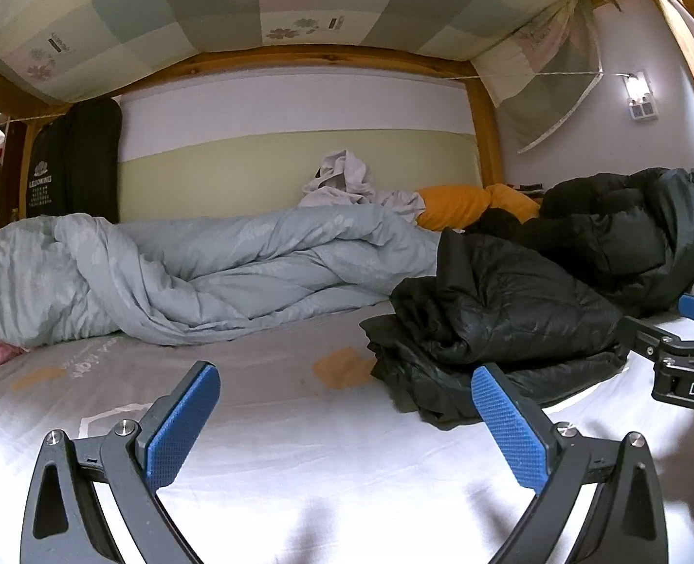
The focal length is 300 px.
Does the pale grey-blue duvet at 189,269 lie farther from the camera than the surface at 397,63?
No

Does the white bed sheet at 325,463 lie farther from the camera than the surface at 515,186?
No

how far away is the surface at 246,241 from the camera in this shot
Approx. 61.2cm

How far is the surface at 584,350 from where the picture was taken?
Approx. 22.1cm

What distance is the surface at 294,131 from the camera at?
Approx. 93.8cm

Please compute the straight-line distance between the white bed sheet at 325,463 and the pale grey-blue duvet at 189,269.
Approx. 54.5cm

